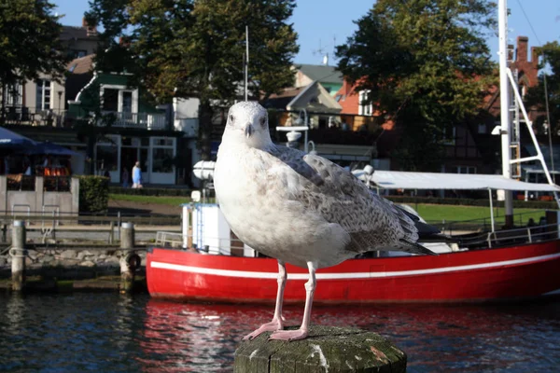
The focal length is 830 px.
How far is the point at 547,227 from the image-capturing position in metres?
24.2

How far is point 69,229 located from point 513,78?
14.7m

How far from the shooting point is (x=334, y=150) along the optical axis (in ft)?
181

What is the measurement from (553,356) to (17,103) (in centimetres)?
4196

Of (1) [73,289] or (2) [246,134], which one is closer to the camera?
(2) [246,134]

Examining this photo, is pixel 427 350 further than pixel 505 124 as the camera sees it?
No

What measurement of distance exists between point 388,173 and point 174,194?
19663 mm

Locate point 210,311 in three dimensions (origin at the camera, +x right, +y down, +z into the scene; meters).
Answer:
(-1.80, 3.24, 21.42)

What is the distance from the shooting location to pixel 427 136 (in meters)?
49.7

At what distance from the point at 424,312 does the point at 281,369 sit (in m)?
18.5

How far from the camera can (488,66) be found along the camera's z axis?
1959 inches

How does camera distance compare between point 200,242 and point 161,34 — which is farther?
point 161,34

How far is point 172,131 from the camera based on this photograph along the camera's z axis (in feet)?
172

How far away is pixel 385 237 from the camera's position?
5.34 m

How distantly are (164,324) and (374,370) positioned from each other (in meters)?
16.6

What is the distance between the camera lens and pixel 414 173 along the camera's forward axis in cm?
2284

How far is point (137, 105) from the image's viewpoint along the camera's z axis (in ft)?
174

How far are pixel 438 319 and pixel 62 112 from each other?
35474 mm

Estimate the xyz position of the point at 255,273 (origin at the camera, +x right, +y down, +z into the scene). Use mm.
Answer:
(-643, 2268, 21562)

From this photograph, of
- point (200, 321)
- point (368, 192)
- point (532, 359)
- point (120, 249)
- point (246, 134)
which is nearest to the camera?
point (246, 134)

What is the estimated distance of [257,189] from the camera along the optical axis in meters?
4.39

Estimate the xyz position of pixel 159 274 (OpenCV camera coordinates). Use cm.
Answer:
(-325, 238, 2234)

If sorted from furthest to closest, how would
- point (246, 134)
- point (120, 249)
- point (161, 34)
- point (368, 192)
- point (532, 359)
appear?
point (161, 34) → point (120, 249) → point (532, 359) → point (368, 192) → point (246, 134)
